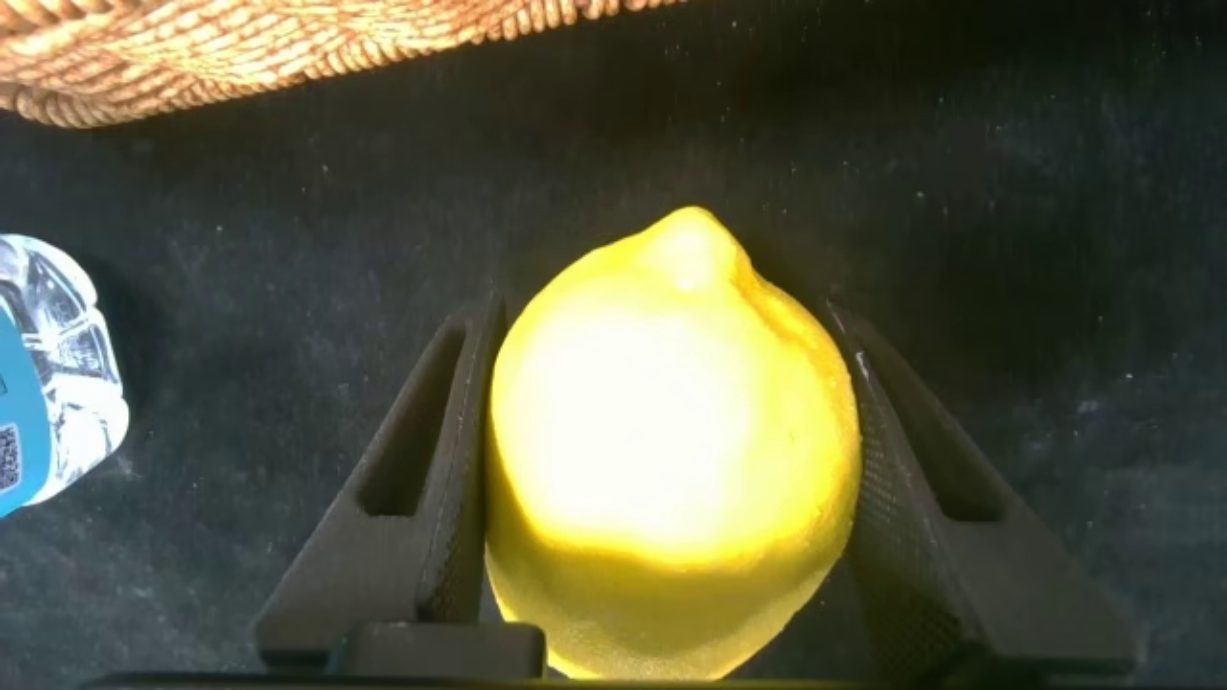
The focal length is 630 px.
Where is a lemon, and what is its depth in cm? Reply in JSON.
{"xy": [675, 432], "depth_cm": 8.9}
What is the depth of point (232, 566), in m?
0.157
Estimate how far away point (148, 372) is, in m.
0.140
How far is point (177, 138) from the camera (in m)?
0.123
